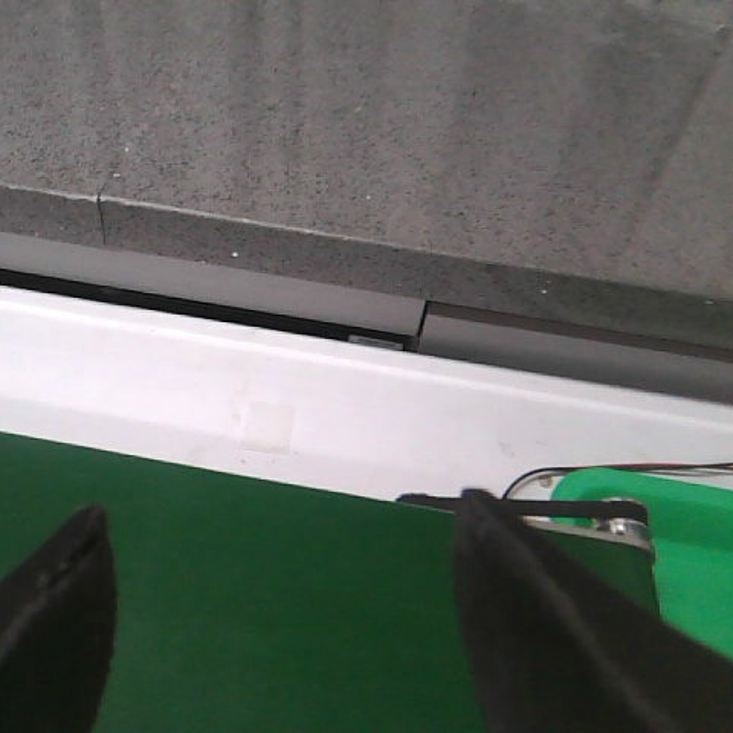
**tool tip to the green tray @ x=709, y=530, distance please
Use inches.**
approximately 14.9 inches

